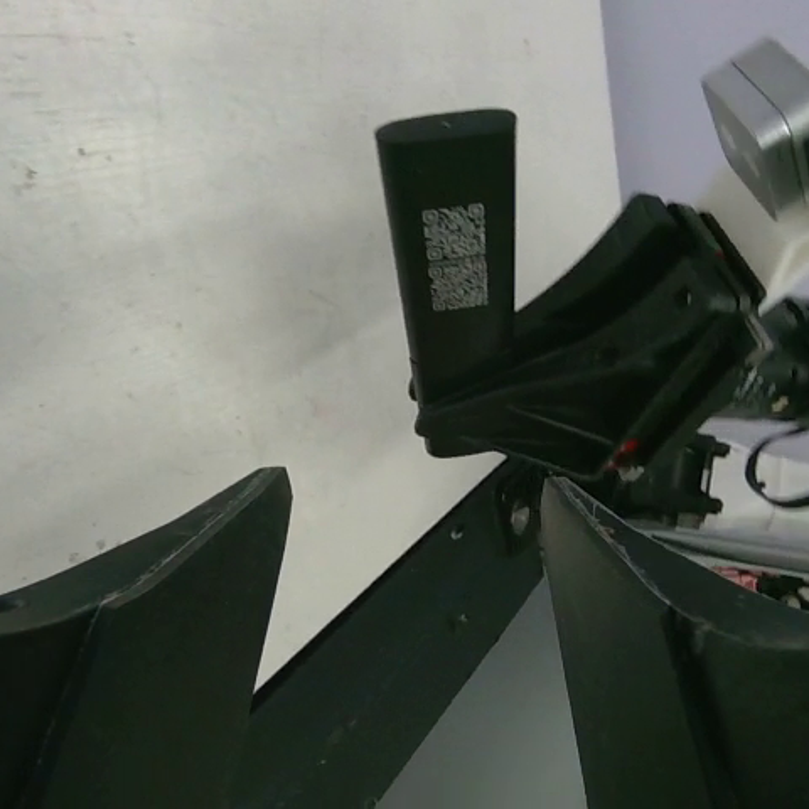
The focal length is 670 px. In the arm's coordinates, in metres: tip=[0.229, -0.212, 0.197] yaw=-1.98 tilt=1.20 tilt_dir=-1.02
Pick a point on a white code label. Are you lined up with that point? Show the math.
White code label: at (455, 231)
Spot straight below the gripper: (37, 449)
Offset right in the picture ≈ 0.043 m
Offset up in the picture ≈ 0.070 m
Picture right, in the arm's axes = (cos(yaw), sin(yaw)) = (cos(-1.98), sin(-1.98)) = (-0.398, -0.917)
Picture up, in the arm's axes = (-sin(yaw), cos(yaw)) = (0.917, -0.398)
Move = offset right · picture right + offset up · picture up = 0.043 · (-0.398, -0.917) + 0.070 · (0.917, -0.398) = (0.047, -0.067) m
Goal = tip + move = (0.229, -0.212) + (0.047, -0.067) = (0.276, -0.279) m
Length of the move = √(0.047² + (-0.067)²) = 0.082 m
Lined up (within 0.02 m)? 0.082 ≥ 0.02, so no
